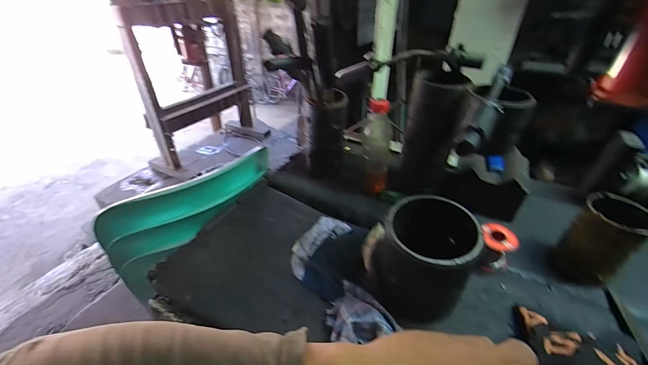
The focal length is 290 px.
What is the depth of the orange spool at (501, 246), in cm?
43.4
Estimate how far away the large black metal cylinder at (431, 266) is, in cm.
38.0
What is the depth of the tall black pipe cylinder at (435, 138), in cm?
51.1
